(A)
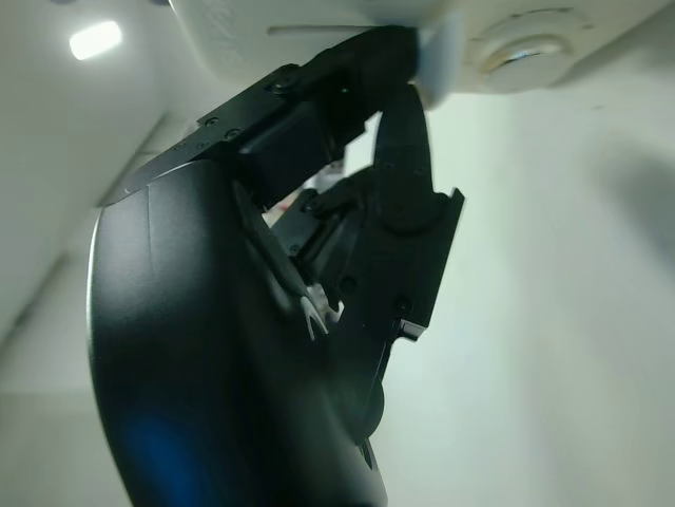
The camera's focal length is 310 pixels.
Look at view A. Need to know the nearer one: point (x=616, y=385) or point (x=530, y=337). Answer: Point (x=616, y=385)
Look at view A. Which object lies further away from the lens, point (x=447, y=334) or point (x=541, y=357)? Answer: Point (x=447, y=334)
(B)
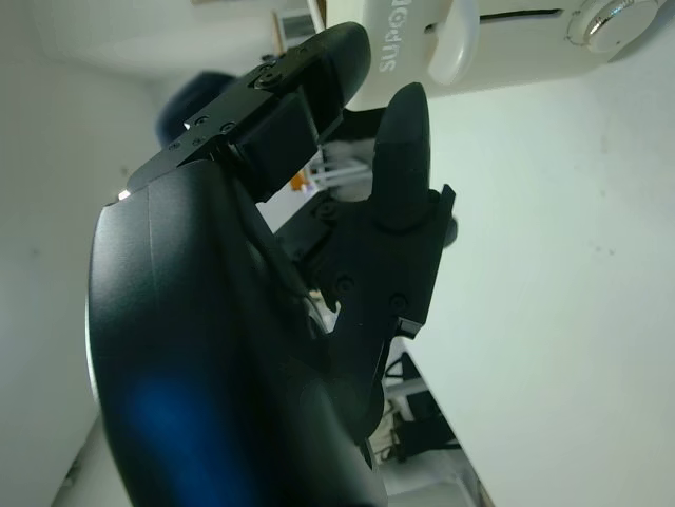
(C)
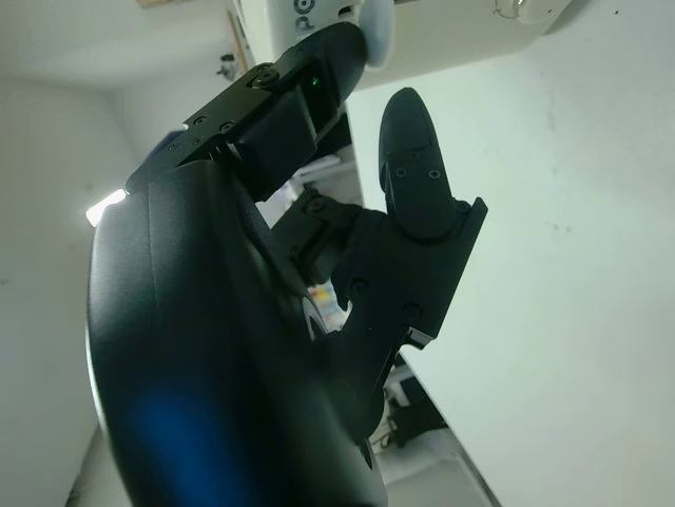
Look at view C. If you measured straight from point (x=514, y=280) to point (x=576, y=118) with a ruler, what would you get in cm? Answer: 14.4 centimetres
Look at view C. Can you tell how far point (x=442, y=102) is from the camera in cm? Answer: 29.1 centimetres
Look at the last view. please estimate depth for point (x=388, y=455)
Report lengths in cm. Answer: 110.6 centimetres
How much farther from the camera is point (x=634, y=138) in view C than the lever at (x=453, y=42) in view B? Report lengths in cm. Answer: 2.9 centimetres
